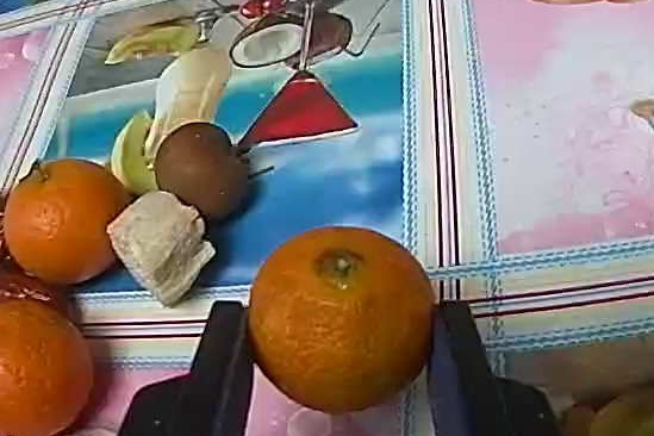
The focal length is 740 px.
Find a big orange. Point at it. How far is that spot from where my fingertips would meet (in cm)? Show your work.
Where the fingertips would meet: pixel (340, 343), depth ≈ 12.9 cm
Big orange: pixel (340, 304), depth ≈ 11.0 cm
Ahead = object depth − fingertip depth = 11.0 − 12.9 = -1.9 cm
Right of the fingertips ≈ 0.0 cm
Down from the fingertips ≈ -1.2 cm
Total distance = √(ahead² + right² + down²) = √((-1.9)² + 0.0² + (-1.2)²) = 2.2 cm
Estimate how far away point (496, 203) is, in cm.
17.5
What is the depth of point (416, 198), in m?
0.183
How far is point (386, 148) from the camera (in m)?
0.197
